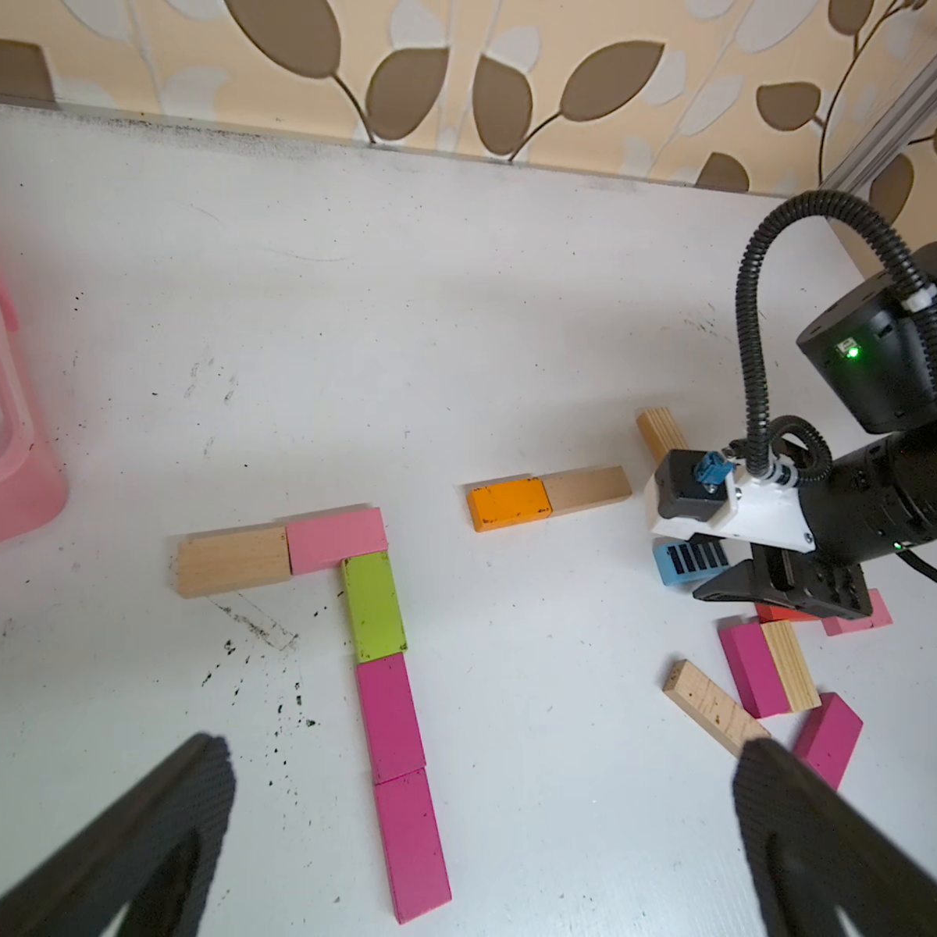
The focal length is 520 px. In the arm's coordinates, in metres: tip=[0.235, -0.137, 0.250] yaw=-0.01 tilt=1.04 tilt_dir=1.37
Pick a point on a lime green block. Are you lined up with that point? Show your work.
Lime green block: pixel (374, 606)
Where the gripper would land if lowered straight down: (355, 790)
Gap right in the picture ≈ -0.002 m
Gap up in the picture ≈ 0.091 m
Picture right, in the arm's axes = (cos(yaw), sin(yaw)) = (cos(-0.01), sin(-0.01)) = (1.000, -0.010)
Picture up, in the arm's axes = (-sin(yaw), cos(yaw)) = (0.010, 1.000)
Move = gap right · picture right + gap up · picture up = -0.002 · (1.000, -0.010) + 0.091 · (0.010, 1.000) = (-0.001, 0.091) m
New position = tip + move = (0.235, -0.137) + (-0.001, 0.091) = (0.234, -0.046) m
Distance to move = √((-0.001)² + 0.091²) = 0.091 m
Lined up (within 0.02 m)? 0.091 ≥ 0.02, so no
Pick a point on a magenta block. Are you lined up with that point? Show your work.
Magenta block: pixel (389, 719)
Where the gripper would land if lowered straight down: (355, 790)
Gap right in the picture ≈ 0.014 m
Gap up in the picture ≈ 0.032 m
Picture right, in the arm's axes = (cos(yaw), sin(yaw)) = (cos(-0.01), sin(-0.01)) = (1.000, -0.010)
Picture up, in the arm's axes = (-sin(yaw), cos(yaw)) = (0.010, 1.000)
Move = gap right · picture right + gap up · picture up = 0.014 · (1.000, -0.010) + 0.032 · (0.010, 1.000) = (0.014, 0.032) m
New position = tip + move = (0.235, -0.137) + (0.014, 0.032) = (0.249, -0.105) m
Distance to move = √(0.014² + 0.032²) = 0.035 m
Lined up (within 0.02 m)? 0.035 ≥ 0.02, so no
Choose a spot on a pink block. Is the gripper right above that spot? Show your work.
Pink block: pixel (338, 536)
Where the gripper would land if lowered straight down: (355, 790)
Gap right in the picture ≈ -0.029 m
Gap up in the picture ≈ 0.130 m
Picture right, in the arm's axes = (cos(yaw), sin(yaw)) = (cos(-0.01), sin(-0.01)) = (1.000, -0.010)
Picture up, in the arm's axes = (-sin(yaw), cos(yaw)) = (0.010, 1.000)
Move = gap right · picture right + gap up · picture up = -0.029 · (1.000, -0.010) + 0.130 · (0.010, 1.000) = (-0.028, 0.130) m
New position = tip + move = (0.235, -0.137) + (-0.028, 0.130) = (0.207, -0.007) m
Distance to move = √((-0.028)² + 0.130²) = 0.133 m
Lined up (within 0.02 m)? 0.133 ≥ 0.02, so no
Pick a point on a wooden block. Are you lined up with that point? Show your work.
Wooden block: pixel (588, 491)
Where the gripper would land if lowered straight down: (355, 790)
Gap right in the picture ≈ 0.151 m
Gap up in the picture ≈ 0.188 m
Picture right, in the arm's axes = (cos(yaw), sin(yaw)) = (cos(-0.01), sin(-0.01)) = (1.000, -0.010)
Picture up, in the arm's axes = (-sin(yaw), cos(yaw)) = (0.010, 1.000)
Move = gap right · picture right + gap up · picture up = 0.151 · (1.000, -0.010) + 0.188 · (0.010, 1.000) = (0.153, 0.186) m
New position = tip + move = (0.235, -0.137) + (0.153, 0.186) = (0.388, 0.049) m
Distance to move = √(0.153² + 0.186²) = 0.241 m
Lined up (within 0.02 m)? 0.241 ≥ 0.02, so no
